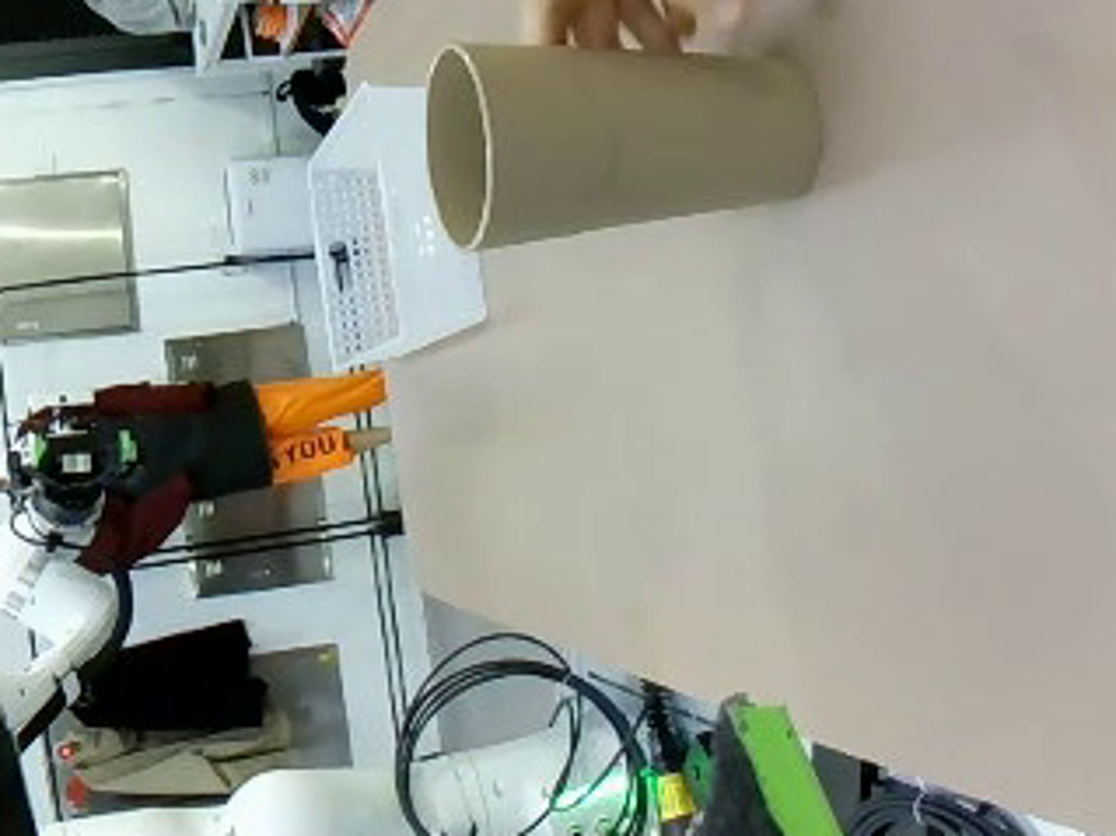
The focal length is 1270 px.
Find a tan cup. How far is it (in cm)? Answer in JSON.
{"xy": [547, 138], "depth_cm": 48.0}
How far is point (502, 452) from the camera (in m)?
1.002
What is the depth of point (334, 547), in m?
4.422
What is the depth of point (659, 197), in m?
0.513
